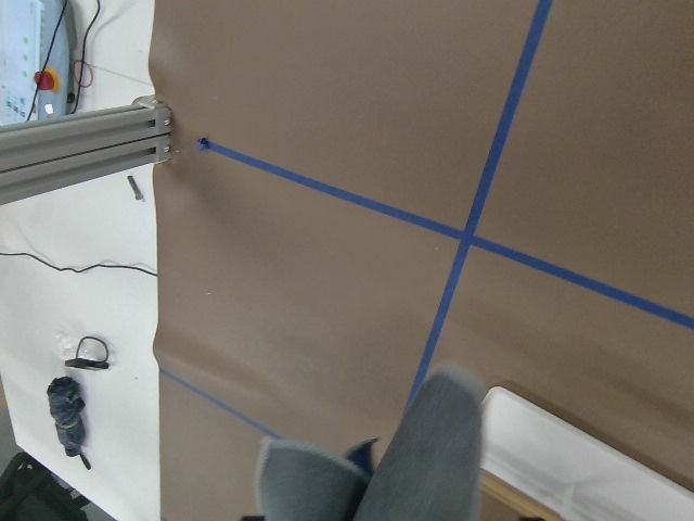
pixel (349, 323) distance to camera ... 59.2 centimetres
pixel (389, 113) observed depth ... 47.2 centimetres
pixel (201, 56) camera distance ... 54.6 centimetres
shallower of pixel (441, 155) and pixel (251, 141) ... pixel (441, 155)
